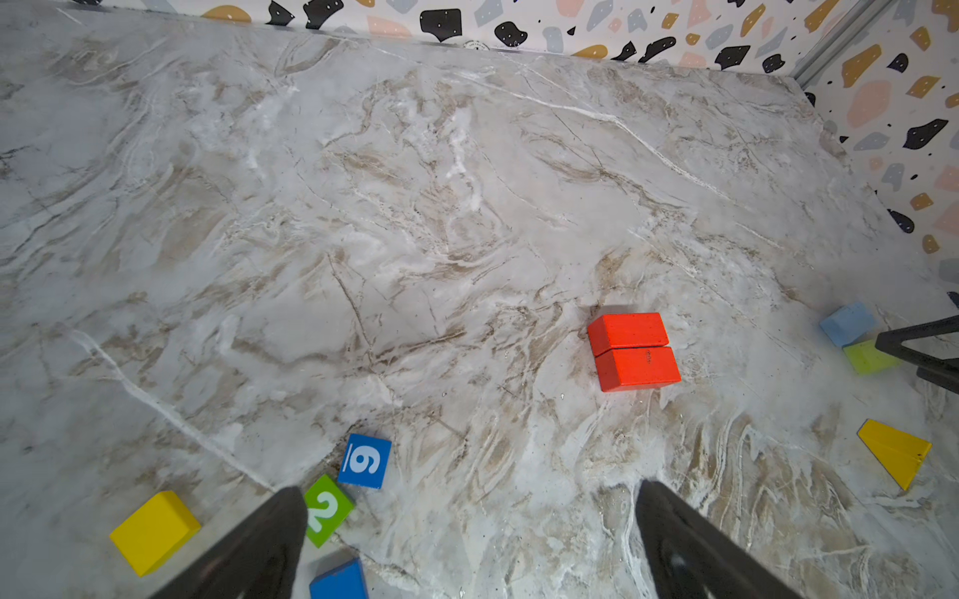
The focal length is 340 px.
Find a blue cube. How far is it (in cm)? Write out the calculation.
Position in the image: (367, 452)
Endpoints: (345, 457), (386, 466)
Apparent size = sqrt((386 - 345)^2 + (466 - 457)^2) = 42 px
Physical size: about 2.9 cm
Distance from the camera = focal length * physical size / apparent size = 340 * 2.9 / 42 = 23.5 cm
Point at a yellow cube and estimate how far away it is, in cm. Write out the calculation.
Position in the image: (161, 525)
Endpoints: (136, 510), (173, 553)
Apparent size = sqrt((173 - 136)^2 + (553 - 510)^2) = 57 px
Physical size: about 3.3 cm
Distance from the camera = focal length * physical size / apparent size = 340 * 3.3 / 57 = 19.7 cm
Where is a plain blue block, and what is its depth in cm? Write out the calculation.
Position in the image: (347, 572)
Endpoints: (314, 579), (363, 579)
Apparent size = 363 - 314 = 49 px
Physical size: about 2.9 cm
Distance from the camera = focal length * physical size / apparent size = 340 * 2.9 / 49 = 20.1 cm
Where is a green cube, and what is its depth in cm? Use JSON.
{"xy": [327, 504], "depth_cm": 22.3}
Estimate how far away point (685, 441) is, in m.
0.303
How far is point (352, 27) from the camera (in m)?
0.437
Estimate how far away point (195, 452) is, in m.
0.231
